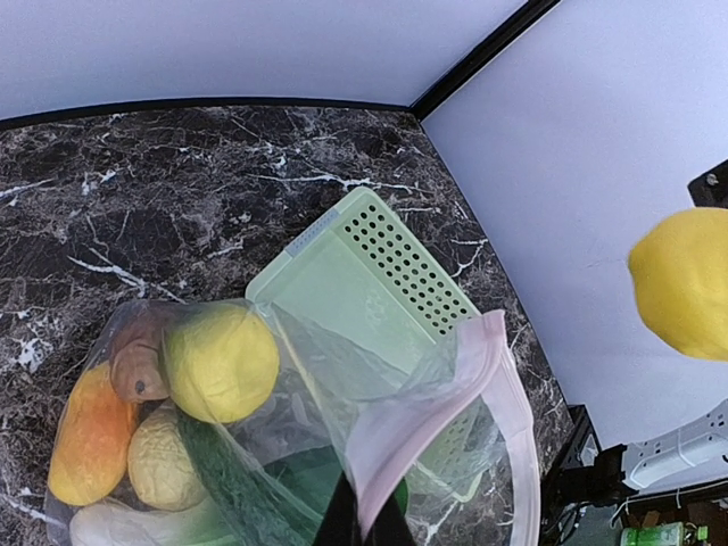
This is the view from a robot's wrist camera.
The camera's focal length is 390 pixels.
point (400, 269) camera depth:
18 in
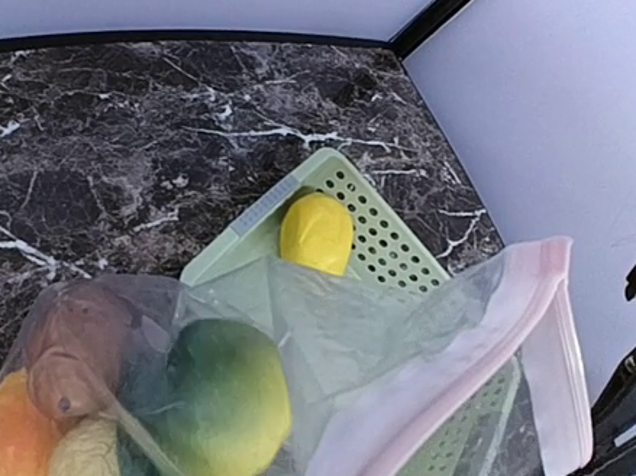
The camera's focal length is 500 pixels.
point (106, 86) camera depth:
17 in
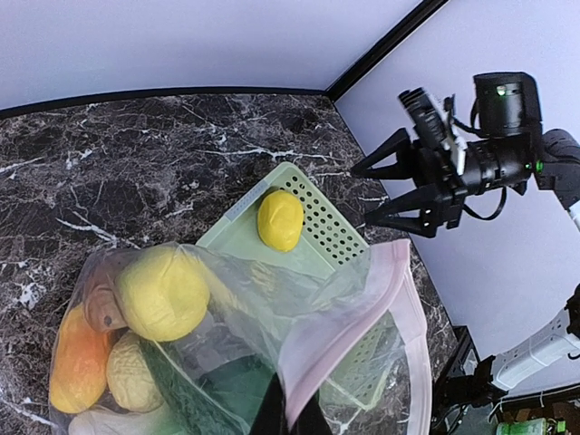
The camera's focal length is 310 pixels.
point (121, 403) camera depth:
8 in
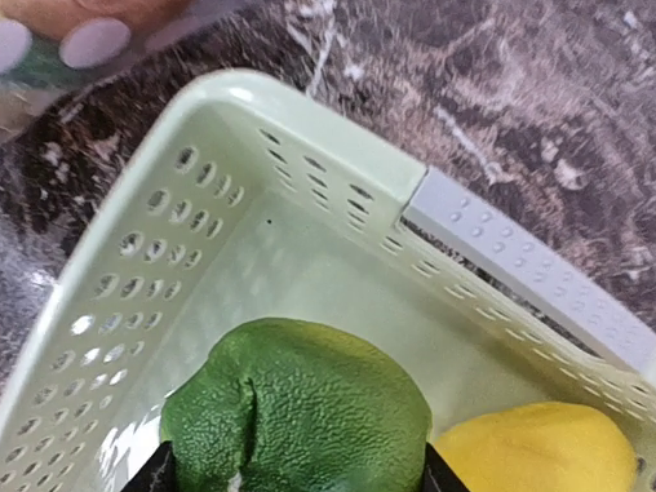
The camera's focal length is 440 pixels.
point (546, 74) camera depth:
7 in
